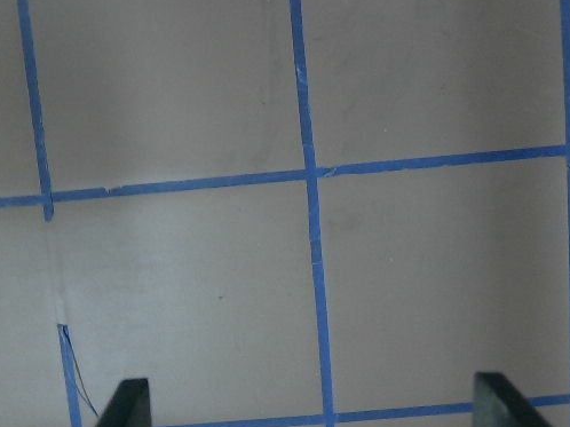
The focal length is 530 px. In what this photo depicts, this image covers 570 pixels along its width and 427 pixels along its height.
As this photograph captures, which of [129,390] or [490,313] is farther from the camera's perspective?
[490,313]

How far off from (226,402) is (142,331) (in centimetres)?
10.7

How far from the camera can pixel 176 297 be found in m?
0.506

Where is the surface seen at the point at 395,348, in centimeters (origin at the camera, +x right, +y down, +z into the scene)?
(10.5, 12.9, 51.8)

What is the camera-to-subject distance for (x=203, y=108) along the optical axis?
0.480 m

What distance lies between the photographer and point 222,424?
1.727ft

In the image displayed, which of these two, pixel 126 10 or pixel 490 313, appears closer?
pixel 126 10

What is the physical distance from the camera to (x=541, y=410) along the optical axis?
1.736ft

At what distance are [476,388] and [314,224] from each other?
0.356m

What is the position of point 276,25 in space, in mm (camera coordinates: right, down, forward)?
(-8, -168, 470)

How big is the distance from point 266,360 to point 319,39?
0.304 meters

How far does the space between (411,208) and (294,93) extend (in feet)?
0.497

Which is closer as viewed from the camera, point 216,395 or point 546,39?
point 546,39

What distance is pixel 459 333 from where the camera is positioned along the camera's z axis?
51.6 centimetres

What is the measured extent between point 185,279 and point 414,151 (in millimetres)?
244

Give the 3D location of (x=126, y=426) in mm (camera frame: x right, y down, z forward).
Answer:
(-36, 48, 122)

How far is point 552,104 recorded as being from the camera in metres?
0.485

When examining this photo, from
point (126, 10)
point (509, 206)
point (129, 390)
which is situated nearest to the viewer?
point (129, 390)

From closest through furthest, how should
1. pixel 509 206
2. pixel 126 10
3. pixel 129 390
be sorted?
pixel 129 390 < pixel 126 10 < pixel 509 206

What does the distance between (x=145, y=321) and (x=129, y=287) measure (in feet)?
0.117

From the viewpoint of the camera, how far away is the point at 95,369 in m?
0.516

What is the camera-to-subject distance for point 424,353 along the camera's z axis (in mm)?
519

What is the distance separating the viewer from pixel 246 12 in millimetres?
468
